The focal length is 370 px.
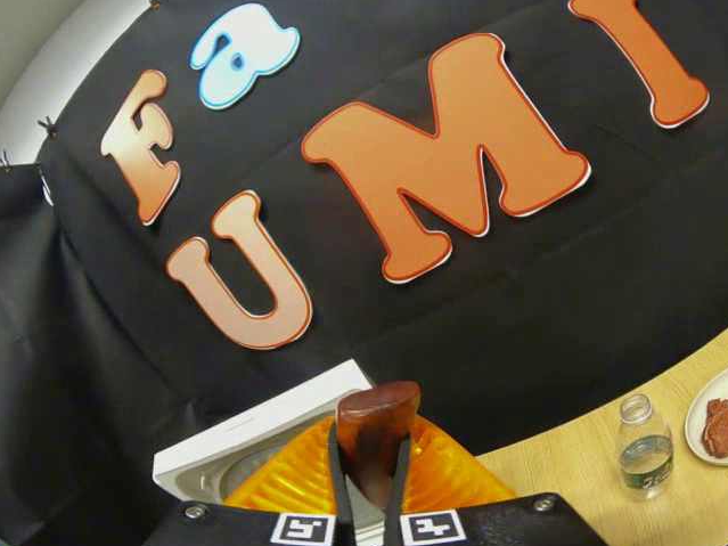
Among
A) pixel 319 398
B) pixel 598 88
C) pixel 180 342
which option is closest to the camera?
pixel 319 398

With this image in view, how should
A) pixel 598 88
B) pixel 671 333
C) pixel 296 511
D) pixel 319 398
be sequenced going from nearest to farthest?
pixel 296 511 → pixel 319 398 → pixel 598 88 → pixel 671 333

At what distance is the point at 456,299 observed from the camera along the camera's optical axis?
0.571 meters

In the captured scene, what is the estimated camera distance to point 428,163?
514 mm

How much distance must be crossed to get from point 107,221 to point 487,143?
2.866ft

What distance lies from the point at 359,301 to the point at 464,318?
0.584 ft

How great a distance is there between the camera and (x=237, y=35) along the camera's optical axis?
531mm

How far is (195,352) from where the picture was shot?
30.93 inches

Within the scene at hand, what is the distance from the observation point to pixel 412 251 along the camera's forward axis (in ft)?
1.843

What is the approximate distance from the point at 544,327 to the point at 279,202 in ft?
1.654

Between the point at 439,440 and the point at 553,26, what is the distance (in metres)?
0.636

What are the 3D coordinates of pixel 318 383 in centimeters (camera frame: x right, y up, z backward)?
(-3.3, -9.1, -25.4)

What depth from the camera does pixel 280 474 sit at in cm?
8.7

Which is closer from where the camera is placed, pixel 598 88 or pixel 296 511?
pixel 296 511

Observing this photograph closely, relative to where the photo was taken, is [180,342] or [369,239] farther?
[180,342]

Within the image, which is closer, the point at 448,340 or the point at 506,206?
the point at 506,206

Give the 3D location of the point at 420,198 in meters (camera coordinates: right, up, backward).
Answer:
(0.085, 0.125, -0.533)

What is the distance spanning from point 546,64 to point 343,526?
619 mm

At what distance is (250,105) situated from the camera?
0.565m

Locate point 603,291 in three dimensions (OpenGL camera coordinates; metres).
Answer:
(0.387, -0.040, -0.502)

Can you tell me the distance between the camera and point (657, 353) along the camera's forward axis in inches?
19.59

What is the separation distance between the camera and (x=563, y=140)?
1.485 ft

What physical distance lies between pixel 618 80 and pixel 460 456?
0.621 m
